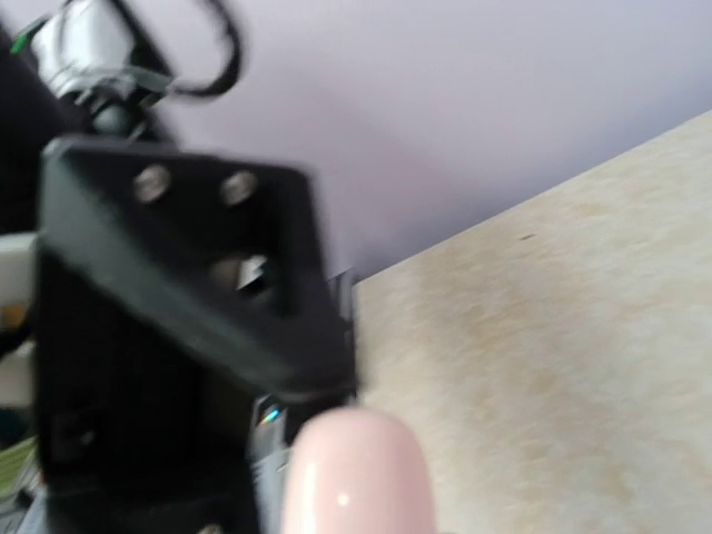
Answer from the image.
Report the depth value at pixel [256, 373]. Close to 85 millimeters.
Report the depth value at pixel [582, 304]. Close to 504 millimeters.
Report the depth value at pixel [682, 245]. Close to 491 millimeters.
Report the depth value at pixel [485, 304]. Close to 582 millimeters.
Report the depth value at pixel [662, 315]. Close to 438 millimeters.
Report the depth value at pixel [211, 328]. Close to 89 millimeters.
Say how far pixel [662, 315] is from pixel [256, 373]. Straight line: 448 millimeters.
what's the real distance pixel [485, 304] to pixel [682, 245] The distance is about 204 millimeters.
